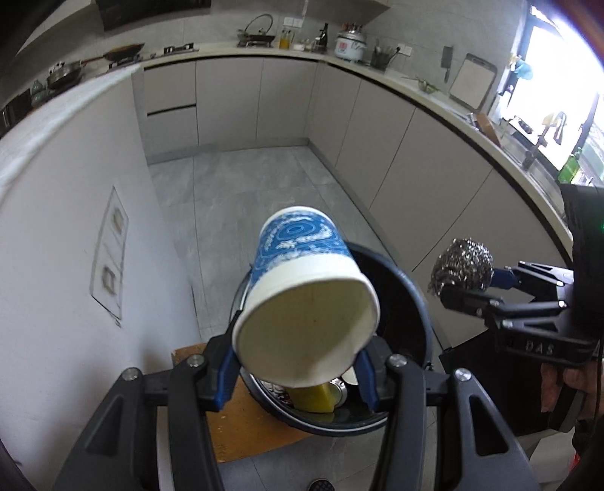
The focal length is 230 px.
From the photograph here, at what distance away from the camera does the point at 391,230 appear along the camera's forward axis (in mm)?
1134

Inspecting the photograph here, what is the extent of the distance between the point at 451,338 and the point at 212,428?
1.047 metres

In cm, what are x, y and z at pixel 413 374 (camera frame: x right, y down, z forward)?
(4.3, 4.1, 6.8)

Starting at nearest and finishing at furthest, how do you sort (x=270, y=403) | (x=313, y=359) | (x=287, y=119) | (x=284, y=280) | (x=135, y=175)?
1. (x=284, y=280)
2. (x=313, y=359)
3. (x=270, y=403)
4. (x=135, y=175)
5. (x=287, y=119)

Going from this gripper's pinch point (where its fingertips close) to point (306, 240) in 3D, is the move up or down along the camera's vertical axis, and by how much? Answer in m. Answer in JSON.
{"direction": "up", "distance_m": 0.042}

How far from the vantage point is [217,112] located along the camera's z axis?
1.272 metres

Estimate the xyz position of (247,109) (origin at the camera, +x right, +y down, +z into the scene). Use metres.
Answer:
(-0.324, -1.031, 1.336)

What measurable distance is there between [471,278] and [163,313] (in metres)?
0.513

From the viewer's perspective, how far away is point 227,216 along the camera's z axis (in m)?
1.205

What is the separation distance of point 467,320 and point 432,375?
1006mm

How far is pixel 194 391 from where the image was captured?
0.206 feet

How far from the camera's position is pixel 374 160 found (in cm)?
109.1

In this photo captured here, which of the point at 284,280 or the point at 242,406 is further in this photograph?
the point at 242,406

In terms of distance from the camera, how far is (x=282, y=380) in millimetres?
98

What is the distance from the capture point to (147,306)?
1.104 ft

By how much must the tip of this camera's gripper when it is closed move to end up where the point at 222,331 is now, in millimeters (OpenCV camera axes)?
(-289, 256, 734)

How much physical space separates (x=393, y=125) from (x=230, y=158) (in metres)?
1.139

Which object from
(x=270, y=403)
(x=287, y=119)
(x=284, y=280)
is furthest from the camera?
(x=287, y=119)

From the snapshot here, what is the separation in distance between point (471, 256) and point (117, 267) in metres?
0.397

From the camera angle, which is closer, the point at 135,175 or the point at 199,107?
the point at 135,175

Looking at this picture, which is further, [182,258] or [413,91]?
[182,258]

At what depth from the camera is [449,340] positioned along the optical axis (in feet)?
2.878

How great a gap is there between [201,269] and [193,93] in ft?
3.688

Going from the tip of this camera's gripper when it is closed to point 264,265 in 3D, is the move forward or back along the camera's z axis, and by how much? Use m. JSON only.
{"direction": "back", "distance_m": 0.036}

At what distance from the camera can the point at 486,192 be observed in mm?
573

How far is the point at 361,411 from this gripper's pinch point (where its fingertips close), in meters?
0.209

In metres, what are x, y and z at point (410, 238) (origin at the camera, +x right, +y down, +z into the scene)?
(0.559, -0.097, 1.016)
